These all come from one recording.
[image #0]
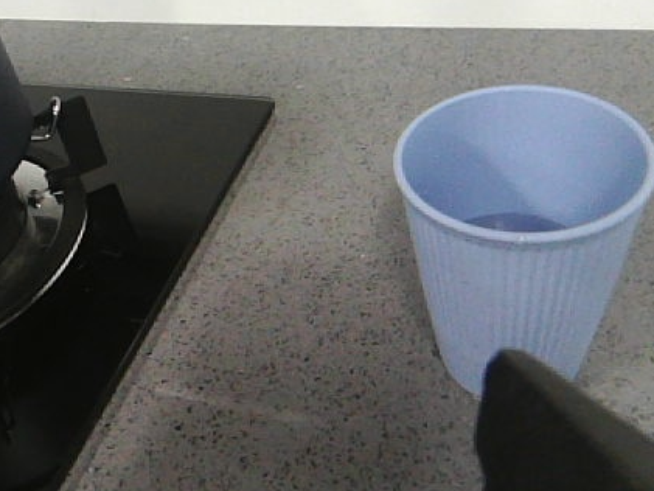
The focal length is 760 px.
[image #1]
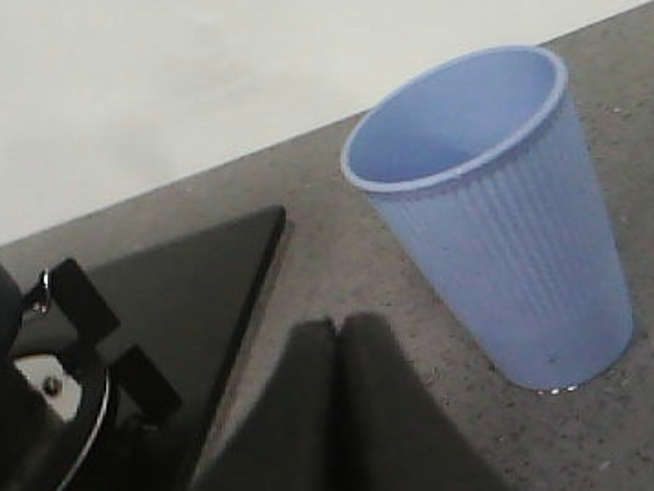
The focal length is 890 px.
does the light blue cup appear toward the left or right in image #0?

right

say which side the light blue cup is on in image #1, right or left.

right

